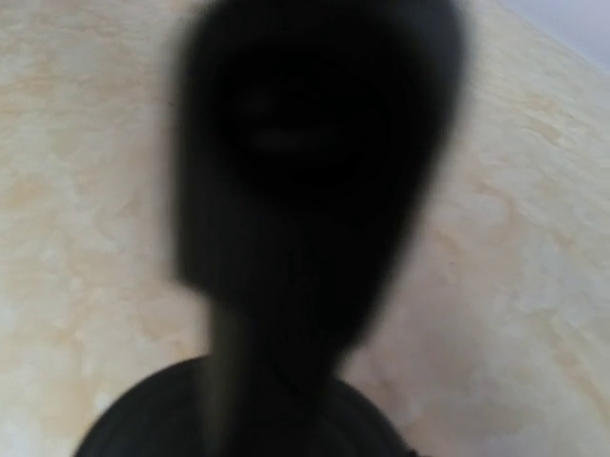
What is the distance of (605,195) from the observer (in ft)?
0.942

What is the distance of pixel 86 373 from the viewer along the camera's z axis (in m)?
0.161

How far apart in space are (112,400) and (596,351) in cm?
20.3

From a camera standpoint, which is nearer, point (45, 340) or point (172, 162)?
point (45, 340)

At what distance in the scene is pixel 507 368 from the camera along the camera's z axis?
186 millimetres

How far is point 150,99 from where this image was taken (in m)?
0.288

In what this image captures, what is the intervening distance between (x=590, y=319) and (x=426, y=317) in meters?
0.087

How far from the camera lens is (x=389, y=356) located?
18.4cm

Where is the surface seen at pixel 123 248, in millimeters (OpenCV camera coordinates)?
(-76, 9, 203)

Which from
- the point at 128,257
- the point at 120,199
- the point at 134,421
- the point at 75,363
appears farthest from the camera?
the point at 120,199

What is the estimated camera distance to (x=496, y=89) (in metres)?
0.371

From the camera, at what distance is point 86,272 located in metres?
0.192

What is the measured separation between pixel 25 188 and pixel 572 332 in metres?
0.270

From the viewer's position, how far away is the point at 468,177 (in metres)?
0.276

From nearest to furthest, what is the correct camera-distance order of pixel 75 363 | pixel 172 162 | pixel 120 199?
pixel 75 363
pixel 120 199
pixel 172 162

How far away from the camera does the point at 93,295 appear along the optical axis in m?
0.184

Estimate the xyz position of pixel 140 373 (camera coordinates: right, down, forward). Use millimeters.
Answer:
(-57, 52, 164)

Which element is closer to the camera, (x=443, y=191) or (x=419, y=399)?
(x=419, y=399)

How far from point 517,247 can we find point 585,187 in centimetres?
9.8

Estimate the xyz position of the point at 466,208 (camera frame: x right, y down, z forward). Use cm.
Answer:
(9.0, -1.1, 25.5)

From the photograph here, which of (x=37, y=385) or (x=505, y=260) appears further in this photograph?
(x=505, y=260)

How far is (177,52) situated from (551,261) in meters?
0.283

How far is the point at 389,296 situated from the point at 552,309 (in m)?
0.081
